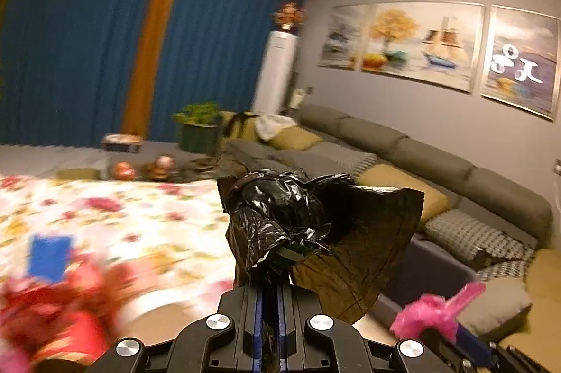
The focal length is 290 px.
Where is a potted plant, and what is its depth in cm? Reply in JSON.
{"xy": [200, 119], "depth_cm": 149.2}
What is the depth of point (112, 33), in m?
2.375
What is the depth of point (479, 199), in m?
1.471
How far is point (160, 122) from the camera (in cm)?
307.6
